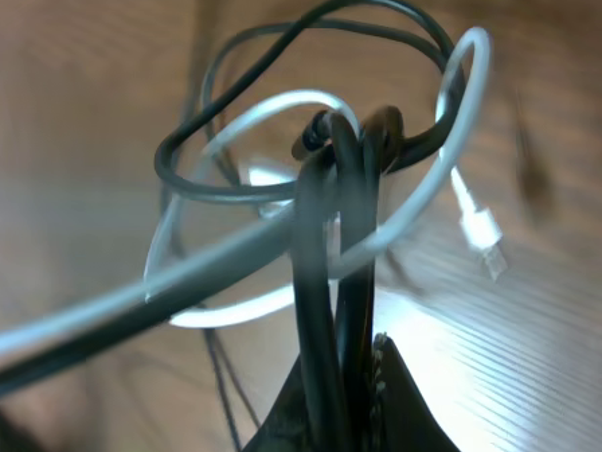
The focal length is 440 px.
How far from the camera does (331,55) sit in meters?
0.24

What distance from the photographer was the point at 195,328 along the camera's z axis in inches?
12.55

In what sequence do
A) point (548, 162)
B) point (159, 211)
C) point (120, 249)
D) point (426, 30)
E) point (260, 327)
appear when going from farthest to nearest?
point (120, 249) → point (159, 211) → point (260, 327) → point (426, 30) → point (548, 162)

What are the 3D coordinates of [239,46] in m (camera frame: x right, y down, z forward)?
(-0.038, -0.112, 0.275)

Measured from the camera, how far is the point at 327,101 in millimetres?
239

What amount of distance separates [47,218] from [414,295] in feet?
1.15

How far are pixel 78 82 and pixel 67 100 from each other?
0.02 m

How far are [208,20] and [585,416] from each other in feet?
1.00

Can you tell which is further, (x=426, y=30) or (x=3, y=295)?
(x=3, y=295)

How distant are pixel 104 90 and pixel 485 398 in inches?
13.56

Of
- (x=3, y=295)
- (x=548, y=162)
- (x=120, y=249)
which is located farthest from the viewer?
(x=3, y=295)

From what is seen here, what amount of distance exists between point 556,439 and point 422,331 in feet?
0.25

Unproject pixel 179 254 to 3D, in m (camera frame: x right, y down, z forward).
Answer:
(-0.086, 0.021, 0.320)

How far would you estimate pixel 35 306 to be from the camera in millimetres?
445

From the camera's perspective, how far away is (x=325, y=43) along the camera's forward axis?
24.1 cm

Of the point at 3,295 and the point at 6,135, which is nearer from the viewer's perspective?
the point at 6,135

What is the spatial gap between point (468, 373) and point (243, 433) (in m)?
0.17

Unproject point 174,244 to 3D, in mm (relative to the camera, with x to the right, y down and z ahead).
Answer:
(-90, 13, 322)

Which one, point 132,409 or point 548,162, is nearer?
point 548,162

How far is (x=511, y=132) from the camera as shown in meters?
0.19

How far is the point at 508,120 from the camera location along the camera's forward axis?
0.19 m

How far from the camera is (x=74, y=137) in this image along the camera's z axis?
38.3cm

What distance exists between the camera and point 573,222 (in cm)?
17.9
